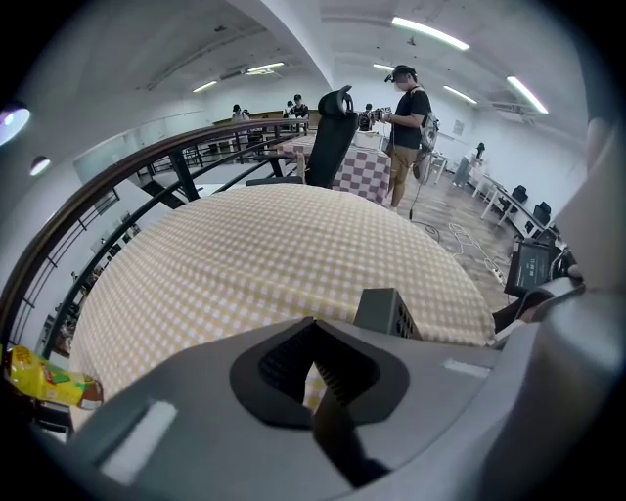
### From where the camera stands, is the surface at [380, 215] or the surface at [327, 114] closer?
The surface at [380, 215].

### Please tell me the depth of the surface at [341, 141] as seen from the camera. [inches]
24.3 inches.

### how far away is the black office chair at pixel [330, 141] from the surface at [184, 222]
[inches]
30.1 inches.

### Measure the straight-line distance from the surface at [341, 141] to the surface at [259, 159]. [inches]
24.9 inches.

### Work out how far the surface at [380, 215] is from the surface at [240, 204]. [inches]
15.0 inches.

